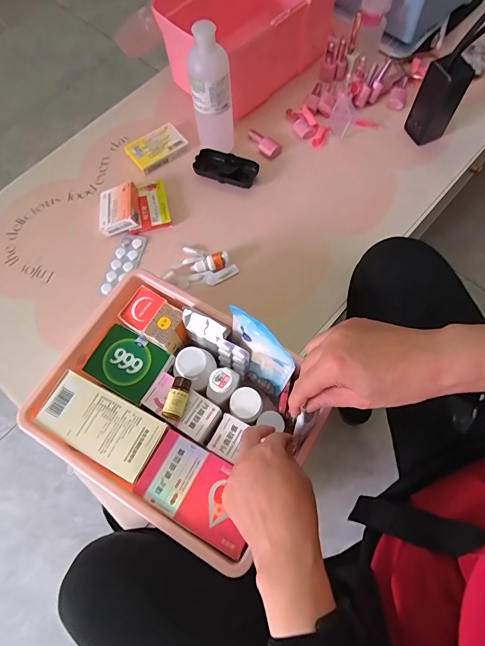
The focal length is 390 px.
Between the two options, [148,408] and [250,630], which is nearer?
[250,630]

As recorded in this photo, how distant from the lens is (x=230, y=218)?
66.4cm

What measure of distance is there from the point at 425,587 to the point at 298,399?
0.183 m

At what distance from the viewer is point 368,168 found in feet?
2.246

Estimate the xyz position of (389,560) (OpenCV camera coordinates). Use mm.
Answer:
(141, 228, 377)

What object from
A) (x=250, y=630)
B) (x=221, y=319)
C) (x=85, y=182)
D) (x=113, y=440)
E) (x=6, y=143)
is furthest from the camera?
(x=6, y=143)

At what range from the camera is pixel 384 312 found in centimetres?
53.2

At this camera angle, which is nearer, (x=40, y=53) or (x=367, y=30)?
(x=367, y=30)

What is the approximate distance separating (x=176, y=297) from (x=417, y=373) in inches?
12.22

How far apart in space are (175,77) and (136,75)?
2.293ft

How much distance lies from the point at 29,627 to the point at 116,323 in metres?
0.664

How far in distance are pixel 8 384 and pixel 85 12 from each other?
5.021 feet

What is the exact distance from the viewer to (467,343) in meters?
0.301

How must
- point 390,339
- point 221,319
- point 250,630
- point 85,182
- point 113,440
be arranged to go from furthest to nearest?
1. point 85,182
2. point 221,319
3. point 113,440
4. point 250,630
5. point 390,339

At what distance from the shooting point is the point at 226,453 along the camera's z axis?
441 millimetres

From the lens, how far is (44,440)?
435 mm

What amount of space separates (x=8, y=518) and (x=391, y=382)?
0.900 m

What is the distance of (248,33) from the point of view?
87.6 centimetres

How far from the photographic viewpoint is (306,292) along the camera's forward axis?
636mm

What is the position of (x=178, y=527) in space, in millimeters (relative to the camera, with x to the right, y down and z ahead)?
(-66, 212, 406)

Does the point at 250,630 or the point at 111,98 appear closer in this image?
the point at 250,630

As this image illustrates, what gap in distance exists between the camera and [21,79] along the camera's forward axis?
4.486 ft

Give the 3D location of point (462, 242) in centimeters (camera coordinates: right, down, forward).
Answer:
(54.6, -19.9, 97.4)
